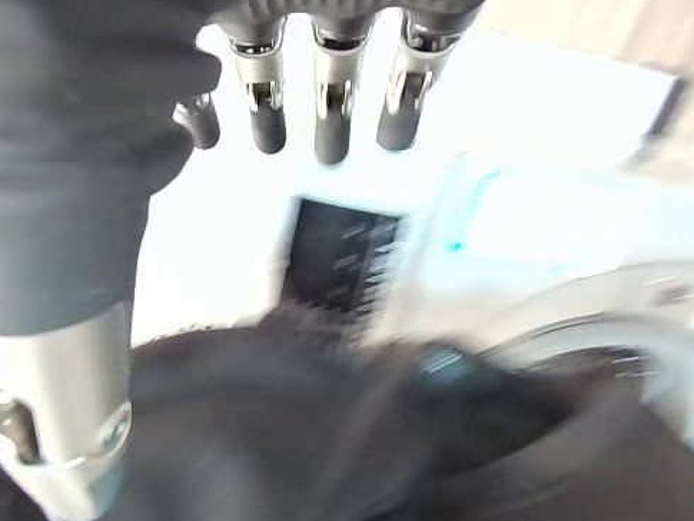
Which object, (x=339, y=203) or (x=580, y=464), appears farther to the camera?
(x=339, y=203)

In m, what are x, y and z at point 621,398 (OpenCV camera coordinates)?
(0.071, 0.036, 0.127)

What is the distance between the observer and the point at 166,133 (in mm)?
57

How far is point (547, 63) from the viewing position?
0.320 m

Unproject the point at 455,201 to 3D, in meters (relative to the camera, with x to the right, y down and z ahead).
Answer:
(0.078, -0.044, 0.339)

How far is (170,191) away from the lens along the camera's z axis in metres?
0.334

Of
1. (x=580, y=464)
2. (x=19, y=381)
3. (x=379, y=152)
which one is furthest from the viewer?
(x=379, y=152)

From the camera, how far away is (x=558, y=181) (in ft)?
1.129

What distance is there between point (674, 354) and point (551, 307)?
129 mm

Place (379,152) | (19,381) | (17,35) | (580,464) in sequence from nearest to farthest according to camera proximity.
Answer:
(17,35)
(19,381)
(580,464)
(379,152)

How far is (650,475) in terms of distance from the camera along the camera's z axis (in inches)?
4.67

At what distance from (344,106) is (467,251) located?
236 mm

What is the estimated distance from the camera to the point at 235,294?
0.373m

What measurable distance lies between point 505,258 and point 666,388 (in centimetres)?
22.0

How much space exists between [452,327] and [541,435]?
0.268m

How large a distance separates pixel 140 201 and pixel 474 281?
1.110 ft

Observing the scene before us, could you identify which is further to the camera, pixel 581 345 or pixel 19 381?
pixel 581 345

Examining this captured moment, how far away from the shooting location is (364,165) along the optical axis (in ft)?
1.057

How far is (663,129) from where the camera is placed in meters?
0.349

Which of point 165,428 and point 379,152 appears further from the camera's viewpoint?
point 379,152

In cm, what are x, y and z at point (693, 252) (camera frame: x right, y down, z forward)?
(26.4, -0.7, 38.1)

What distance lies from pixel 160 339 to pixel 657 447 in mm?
164

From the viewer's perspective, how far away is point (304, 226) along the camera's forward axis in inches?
13.37
